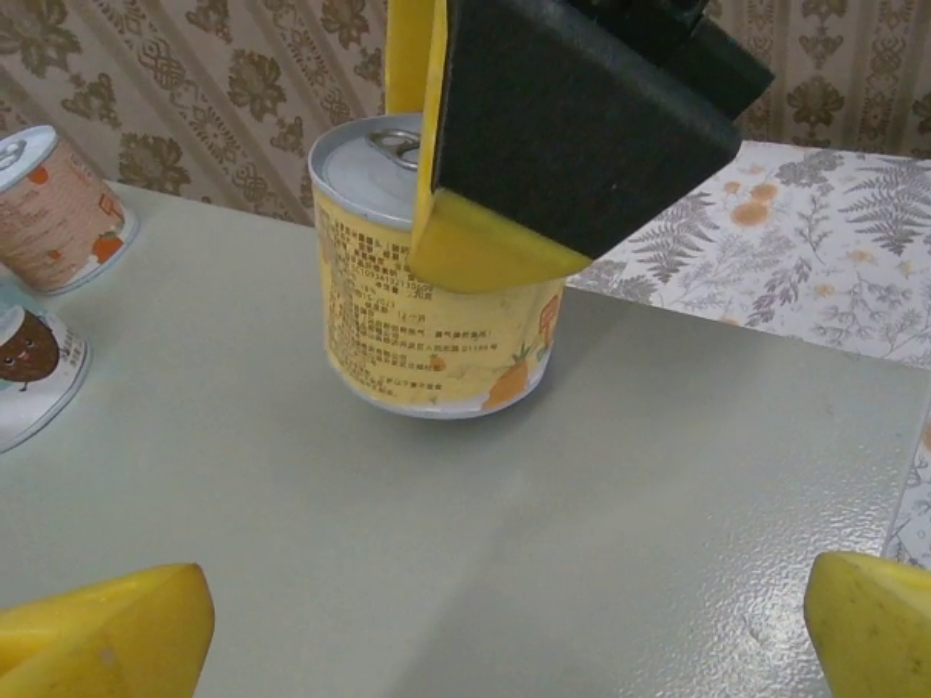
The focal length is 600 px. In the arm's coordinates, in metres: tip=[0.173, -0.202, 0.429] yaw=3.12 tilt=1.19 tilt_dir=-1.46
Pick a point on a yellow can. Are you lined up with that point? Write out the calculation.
Yellow can: pixel (421, 349)
Going straight down, the gripper lands at: (590, 686)
Gap right in the picture ≈ -0.027 m
Gap up in the picture ≈ 0.071 m
Picture right, in the arm's axes = (cos(yaw), sin(yaw)) = (cos(3.12), sin(3.12)) = (-1.000, 0.022)
Picture up, in the arm's axes = (-sin(yaw), cos(yaw)) = (-0.022, -1.000)
Move = gap right × picture right + gap up × picture up = -0.027 × (-1.000, 0.022) + 0.071 × (-0.022, -1.000) = (0.025, -0.072) m
New position = tip + move = (0.173, -0.202) + (0.025, -0.072) = (0.198, -0.274) m
Distance to move = √(0.025² + (-0.072)²) = 0.076 m
Lined up (within 0.02 m)? 0.076 ≥ 0.02, so no
